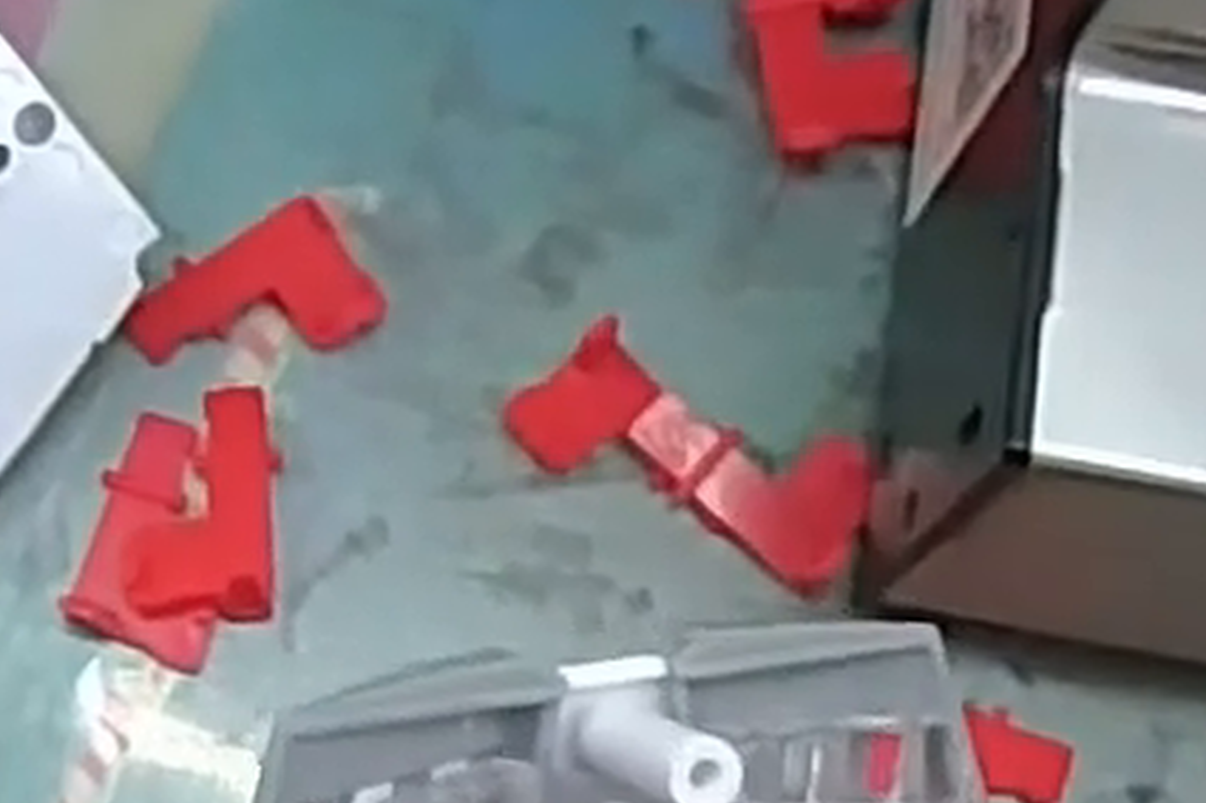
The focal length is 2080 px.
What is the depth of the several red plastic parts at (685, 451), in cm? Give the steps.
Edge pixels: (516, 392), (854, 559)
Actual size: about 6.0 cm
Size in pixels = sqrt((854 - 516)^2 + (559 - 392)^2) = 377 px
Distance = focal length * actual size / size in pixels = 2080 * 6.0 / 377 = 33.1 cm
